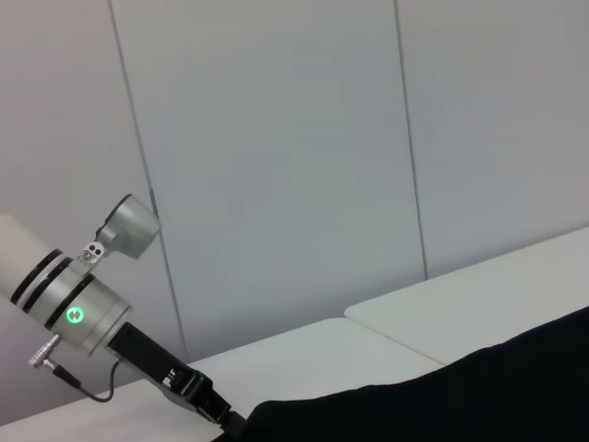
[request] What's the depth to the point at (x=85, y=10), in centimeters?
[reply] Roughly 72.3 cm from the viewpoint.
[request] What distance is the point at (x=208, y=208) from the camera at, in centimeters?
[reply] That's 81.7 cm.
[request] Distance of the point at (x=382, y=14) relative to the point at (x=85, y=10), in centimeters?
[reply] Roughly 40.2 cm.
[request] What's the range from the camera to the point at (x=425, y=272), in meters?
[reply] 0.960 m, roughly.
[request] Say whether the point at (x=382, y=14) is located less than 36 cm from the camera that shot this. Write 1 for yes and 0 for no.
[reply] 0
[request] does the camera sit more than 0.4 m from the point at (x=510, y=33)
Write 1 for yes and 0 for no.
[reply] 1
